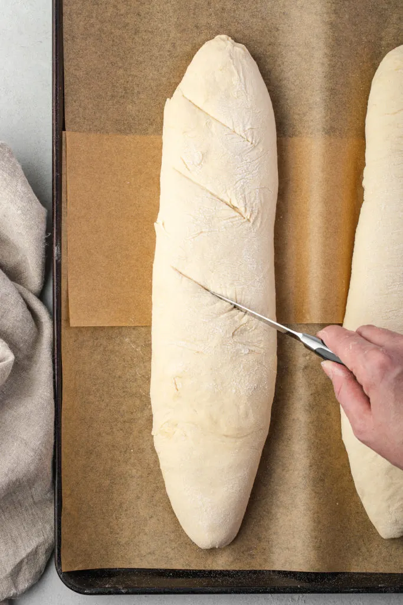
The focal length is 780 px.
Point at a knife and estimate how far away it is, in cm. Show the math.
Position in the image: (282, 328)
Opposite edges: (208, 290), (344, 363)
Apparent span = sqrt((344 - 208)^2 + (363 - 290)^2) = 154 px
True span ≈ 9.5 cm
Depth = focal length * true span / apparent span = 780 * 9.5 / 154 = 48.1 cm
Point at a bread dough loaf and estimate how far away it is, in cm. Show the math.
Position in the image: (226, 264)
Opposite edges: (205, 547), (223, 35)
Apparent span = sqrt((223 - 205)^2 + (547 - 35)^2) = 512 px
True span ≈ 36.8 cm
Depth = focal length * true span / apparent span = 780 * 36.8 / 512 = 56.1 cm
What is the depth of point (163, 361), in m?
0.56
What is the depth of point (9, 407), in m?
0.60
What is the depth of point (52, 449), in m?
0.59
